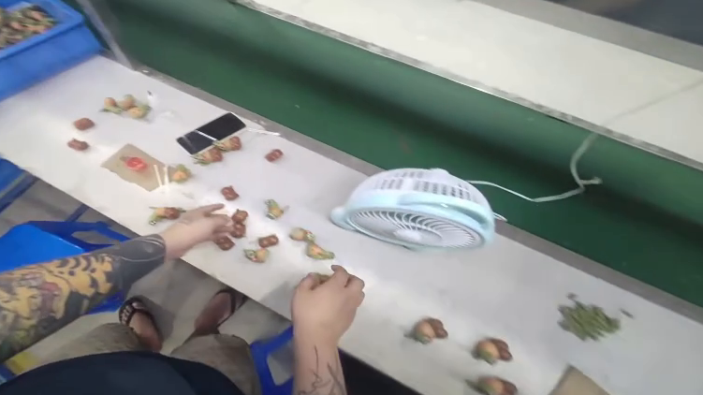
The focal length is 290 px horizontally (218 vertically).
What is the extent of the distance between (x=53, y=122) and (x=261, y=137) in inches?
19.23

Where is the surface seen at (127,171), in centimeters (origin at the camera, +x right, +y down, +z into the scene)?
(-47.9, -7.0, 52.9)

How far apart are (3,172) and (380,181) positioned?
972 millimetres

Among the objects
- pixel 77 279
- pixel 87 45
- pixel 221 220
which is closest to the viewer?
pixel 77 279

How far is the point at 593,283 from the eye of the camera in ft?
2.496

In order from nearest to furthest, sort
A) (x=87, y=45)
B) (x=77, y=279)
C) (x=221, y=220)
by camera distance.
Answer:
(x=77, y=279), (x=221, y=220), (x=87, y=45)

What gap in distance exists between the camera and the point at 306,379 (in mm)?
368

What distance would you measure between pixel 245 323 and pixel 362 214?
3.125 feet

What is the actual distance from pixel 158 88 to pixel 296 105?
13.72 inches

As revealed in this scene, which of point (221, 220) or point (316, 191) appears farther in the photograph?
point (316, 191)

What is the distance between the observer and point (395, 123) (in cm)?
74.0

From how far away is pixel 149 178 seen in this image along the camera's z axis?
1.774 ft

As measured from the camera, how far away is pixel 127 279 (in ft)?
1.063

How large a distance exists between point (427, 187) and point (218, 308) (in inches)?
41.87

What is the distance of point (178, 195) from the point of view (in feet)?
1.812

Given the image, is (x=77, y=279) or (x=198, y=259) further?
(x=198, y=259)

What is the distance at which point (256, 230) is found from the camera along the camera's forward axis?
575mm

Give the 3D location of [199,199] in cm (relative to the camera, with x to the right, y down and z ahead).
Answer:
(-31.4, 0.8, 56.1)

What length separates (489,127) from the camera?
82.3 centimetres

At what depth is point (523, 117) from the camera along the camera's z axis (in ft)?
2.866

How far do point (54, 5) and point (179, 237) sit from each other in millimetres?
845

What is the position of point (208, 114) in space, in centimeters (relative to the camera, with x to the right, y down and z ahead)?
(-33.2, -25.8, 61.3)
